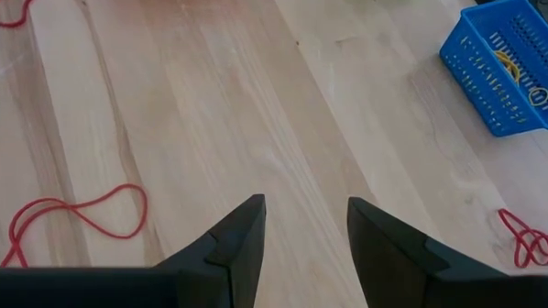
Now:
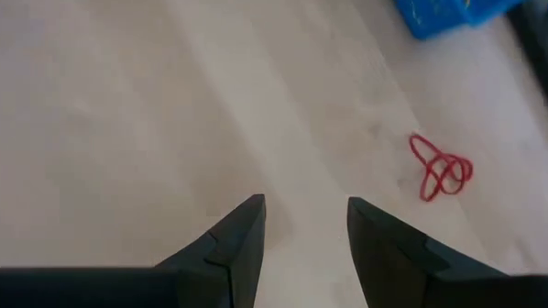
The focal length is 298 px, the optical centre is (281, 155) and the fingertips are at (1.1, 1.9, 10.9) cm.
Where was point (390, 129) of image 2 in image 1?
[483, 203]
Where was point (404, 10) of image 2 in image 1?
[483, 114]
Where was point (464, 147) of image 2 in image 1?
out of view
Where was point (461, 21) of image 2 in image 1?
[537, 126]
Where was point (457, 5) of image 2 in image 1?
[533, 113]
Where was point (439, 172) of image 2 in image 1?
[529, 243]
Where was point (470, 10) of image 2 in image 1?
[544, 118]
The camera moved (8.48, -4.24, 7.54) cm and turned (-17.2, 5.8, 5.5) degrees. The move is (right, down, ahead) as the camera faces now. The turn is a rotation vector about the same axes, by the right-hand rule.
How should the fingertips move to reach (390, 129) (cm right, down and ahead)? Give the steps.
Same point in image 1: (483, 203)
Lens distortion: small
With the camera's turn undone = (483, 203) rotated by (17.2, -5.8, -5.5) degrees = (442, 96)
Shift in x = 442 - 390 = 52 px
Pixels from centre = 442 - 281 = 161 px
Depth = (focal length * move right - pixels from centre * move ahead) / shift = (298 * 8.48 - 161 * 7.54) / 52 = (2527.04 - 1213.94) / 52 = 1313.1 / 52 = 25.3 cm
Right of the camera = (x - centre x) * depth / focal length = (390 - 281) * 25.3 / 298 = 9.3 cm
Down from the camera = (y - centre y) * depth / focal length = (129 - 155) * 25.3 / 298 = -2.2 cm
From the fingertips = (right, down, depth) - fingertips = (9.3, -2.2, 25.3) - (1.1, 1.9, 10.9) = (8.2, -4.1, 14.4) cm
Would the fingertips close on that exact spot? no
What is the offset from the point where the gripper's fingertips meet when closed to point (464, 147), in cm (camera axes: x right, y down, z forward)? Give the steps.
Same point in image 1: out of view, so can't triangulate
Depth by eye ≈ 26.7 cm
Right of the camera = (x - centre x) * depth / focal length = (464 - 281) * 26.7 / 298 = 16.4 cm
Down from the camera = (y - centre y) * depth / focal length = (147 - 155) * 26.7 / 298 = -0.7 cm
From the fingertips = (right, down, depth) - fingertips = (16.4, -0.7, 26.7) - (1.1, 1.9, 10.9) = (15.3, -2.6, 15.8) cm
Would the fingertips close on that exact spot? no
